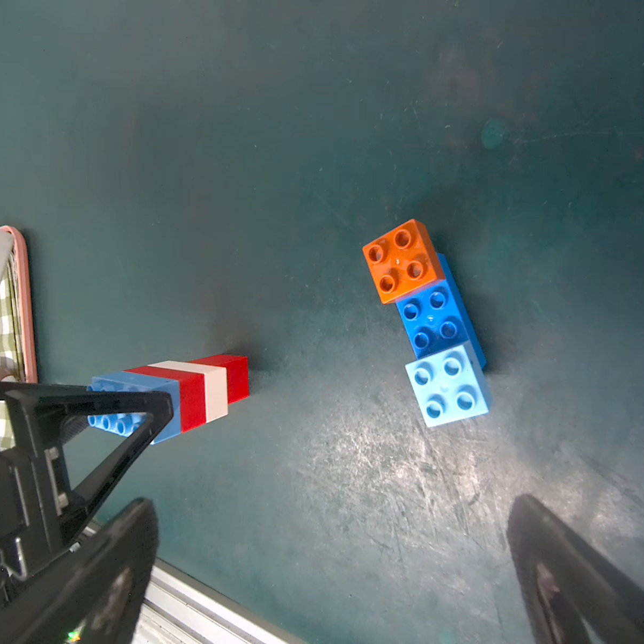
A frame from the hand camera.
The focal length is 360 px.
1. To put the light-blue brick at (121, 423) where the orange brick at (403, 262) is, should it go right or left in the photo?
right
2. With the blue brick at (446, 379) as the goal, is the required motion of the light-blue brick at (121, 423) to the left or to the right in the image?
right
3. Is the 20mm finger gap too small to fit the blue brick at (446, 379)? (yes/no)
yes
4. Assess: is the orange brick at (403, 262) narrow enough for a finger spread of 47mm? (yes/no)
yes
5. On screen, relative to the orange brick at (403, 262), is the light-blue brick at (121, 423) up or down?
down
6. Assuming the blue brick at (446, 379) stays put, should the orange brick at (403, 262) be carried down or up in the picture to reach it?
down
